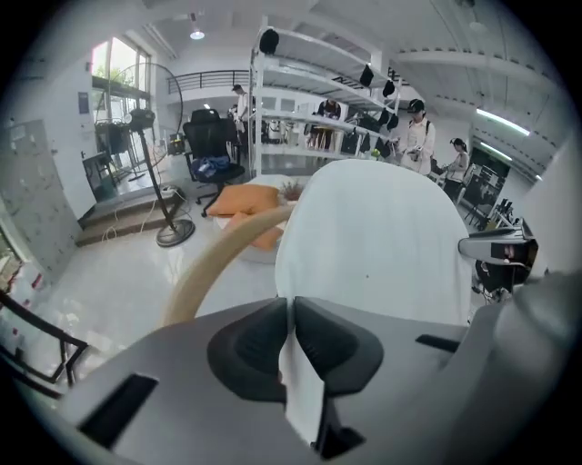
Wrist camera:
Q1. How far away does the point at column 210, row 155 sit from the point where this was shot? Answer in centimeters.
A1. 149.9 centimeters

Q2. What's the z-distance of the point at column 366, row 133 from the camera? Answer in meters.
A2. 1.579 meters

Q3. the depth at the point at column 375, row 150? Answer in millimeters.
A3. 1414 millimeters

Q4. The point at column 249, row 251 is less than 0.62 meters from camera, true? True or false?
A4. False

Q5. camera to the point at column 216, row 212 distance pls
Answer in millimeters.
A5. 1048 millimeters

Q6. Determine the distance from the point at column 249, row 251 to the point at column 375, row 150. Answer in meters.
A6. 1.817 meters

